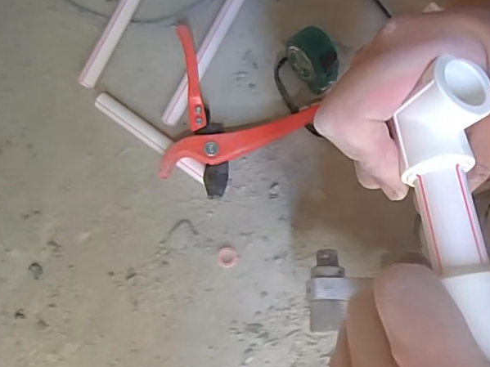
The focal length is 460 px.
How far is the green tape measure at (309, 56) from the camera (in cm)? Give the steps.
Edge pixels: (295, 33), (333, 84)
True size ≈ 7.4 cm
Apparent size = √((333 - 295)² + (84 - 33)²) = 64 px
Distance from the camera = focal length × true size / apparent size = 460 × 7.4 / 64 = 53.2 cm
